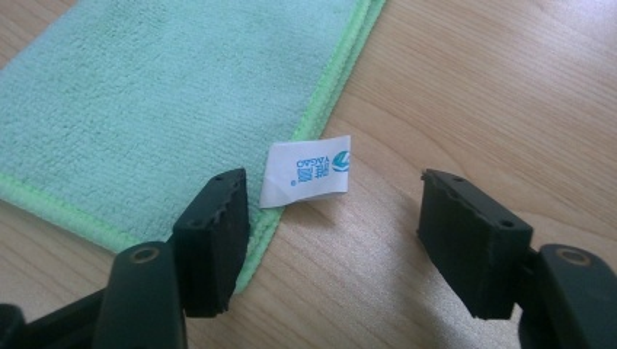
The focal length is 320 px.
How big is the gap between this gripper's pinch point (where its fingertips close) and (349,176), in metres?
0.010

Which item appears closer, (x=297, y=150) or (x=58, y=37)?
(x=297, y=150)

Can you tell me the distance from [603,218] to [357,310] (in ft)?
0.303

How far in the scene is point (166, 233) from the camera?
110 mm

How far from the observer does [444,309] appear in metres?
0.099

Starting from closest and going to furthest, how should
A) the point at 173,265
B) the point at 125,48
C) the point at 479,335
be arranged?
the point at 173,265 → the point at 479,335 → the point at 125,48

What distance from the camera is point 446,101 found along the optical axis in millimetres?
130

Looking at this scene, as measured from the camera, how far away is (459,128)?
0.125m

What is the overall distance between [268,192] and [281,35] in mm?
79

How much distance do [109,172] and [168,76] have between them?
0.048 m

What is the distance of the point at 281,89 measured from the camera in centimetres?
13.4

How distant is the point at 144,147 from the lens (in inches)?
4.86

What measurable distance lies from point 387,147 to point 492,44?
0.075 meters

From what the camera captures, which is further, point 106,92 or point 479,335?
point 106,92

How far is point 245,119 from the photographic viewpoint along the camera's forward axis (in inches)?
5.02

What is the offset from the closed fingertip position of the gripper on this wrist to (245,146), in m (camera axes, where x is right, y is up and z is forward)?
(-0.033, 0.017, 0.011)

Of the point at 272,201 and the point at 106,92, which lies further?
the point at 106,92

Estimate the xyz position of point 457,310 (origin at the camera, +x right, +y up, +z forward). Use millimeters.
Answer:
(47, -43, 99)

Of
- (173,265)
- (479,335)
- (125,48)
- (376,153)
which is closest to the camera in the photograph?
(173,265)

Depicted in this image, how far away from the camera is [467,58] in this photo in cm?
13.9

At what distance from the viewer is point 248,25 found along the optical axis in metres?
0.149

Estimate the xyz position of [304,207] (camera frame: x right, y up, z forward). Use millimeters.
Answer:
(-1, -12, 113)

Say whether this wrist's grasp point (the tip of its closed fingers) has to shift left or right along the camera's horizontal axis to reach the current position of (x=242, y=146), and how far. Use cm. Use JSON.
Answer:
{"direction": "left", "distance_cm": 3.4}

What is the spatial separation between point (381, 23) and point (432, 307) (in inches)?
4.86

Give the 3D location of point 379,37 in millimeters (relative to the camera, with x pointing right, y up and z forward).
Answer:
(33, 63, 145)

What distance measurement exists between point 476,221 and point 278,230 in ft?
0.207

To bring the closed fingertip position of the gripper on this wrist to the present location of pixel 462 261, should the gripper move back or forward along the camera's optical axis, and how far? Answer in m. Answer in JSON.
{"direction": "back", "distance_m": 0.038}
